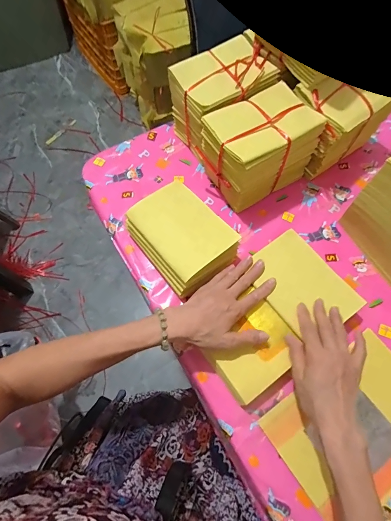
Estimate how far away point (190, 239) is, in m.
0.457
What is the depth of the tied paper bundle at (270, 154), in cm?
52.7
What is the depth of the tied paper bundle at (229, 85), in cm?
56.5
